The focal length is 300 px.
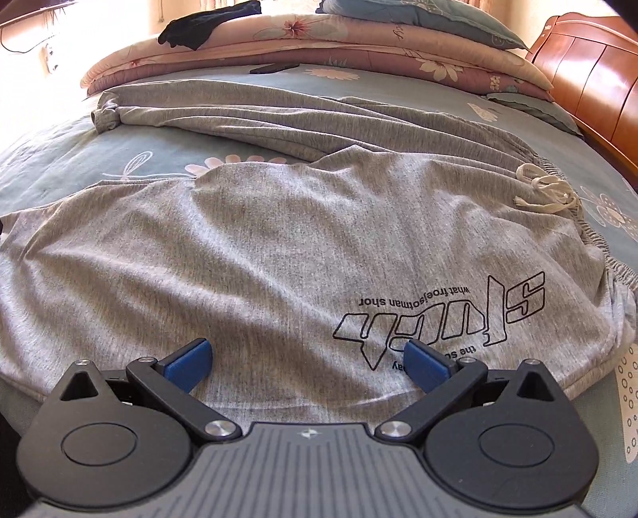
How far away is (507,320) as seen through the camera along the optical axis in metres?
0.155

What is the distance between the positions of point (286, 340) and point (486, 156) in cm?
30.2

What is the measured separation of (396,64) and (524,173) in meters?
0.736

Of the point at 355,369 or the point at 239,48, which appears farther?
the point at 239,48

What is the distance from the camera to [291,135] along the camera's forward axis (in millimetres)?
286

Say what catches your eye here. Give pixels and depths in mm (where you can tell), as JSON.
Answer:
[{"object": "stacked quilts", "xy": [311, 48], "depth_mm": 747}, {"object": "pillow", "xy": [419, 20]}, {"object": "bed", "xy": [60, 159]}, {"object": "grey trousers", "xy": [278, 255], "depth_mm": 187}]

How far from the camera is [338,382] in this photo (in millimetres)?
133

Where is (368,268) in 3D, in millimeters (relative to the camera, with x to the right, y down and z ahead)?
(35, -4, 179)

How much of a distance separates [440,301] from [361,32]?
927 mm

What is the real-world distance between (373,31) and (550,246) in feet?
2.852

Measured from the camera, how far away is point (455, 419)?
5.6 cm

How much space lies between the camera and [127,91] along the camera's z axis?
1.425ft

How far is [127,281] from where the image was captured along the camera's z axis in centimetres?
16.7

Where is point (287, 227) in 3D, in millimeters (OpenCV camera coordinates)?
(-16, -33, 203)

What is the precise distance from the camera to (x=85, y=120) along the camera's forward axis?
491 mm

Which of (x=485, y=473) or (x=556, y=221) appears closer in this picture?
(x=485, y=473)

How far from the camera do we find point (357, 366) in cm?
13.8

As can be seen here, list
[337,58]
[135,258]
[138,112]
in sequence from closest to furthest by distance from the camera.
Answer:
[135,258], [138,112], [337,58]
